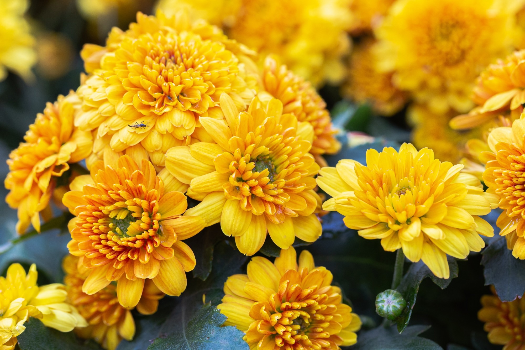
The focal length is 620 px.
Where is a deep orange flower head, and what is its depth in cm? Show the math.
Position in the image: (130, 230)
Endpoints: (93, 165), (168, 294)
Apparent size = √((168 - 93)² + (294 - 165)²) = 149 px
Actual size ≈ 4.3 cm
Depth = focal length · actual size / apparent size = 620 · 4.3 / 149 = 17.9 cm
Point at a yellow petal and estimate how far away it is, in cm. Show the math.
Position in the image: (234, 218)
Endpoints: (230, 199), (237, 235)
Apparent size = √((237 - 230)² + (235 - 199)²) = 37 px
Actual size ≈ 1.1 cm
Depth = focal length · actual size / apparent size = 620 · 1.1 / 37 = 18.4 cm
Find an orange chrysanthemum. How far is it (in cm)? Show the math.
Position in the image: (160, 81)
Endpoints: (75, 119), (246, 51)
Apparent size = √((246 - 75)² + (119 - 51)²) = 184 px
Actual size ≈ 5.7 cm
Depth = focal length · actual size / apparent size = 620 · 5.7 / 184 = 19.2 cm
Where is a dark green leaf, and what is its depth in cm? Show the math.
Position in the image: (203, 334)
Endpoints: (147, 348), (242, 332)
Apparent size = √((242 - 147)² + (348 - 332)²) = 96 px
Actual size ≈ 2.9 cm
Depth = focal length · actual size / apparent size = 620 · 2.9 / 96 = 18.7 cm
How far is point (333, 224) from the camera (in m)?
0.212
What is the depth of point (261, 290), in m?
0.184
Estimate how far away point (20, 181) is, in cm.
20.4
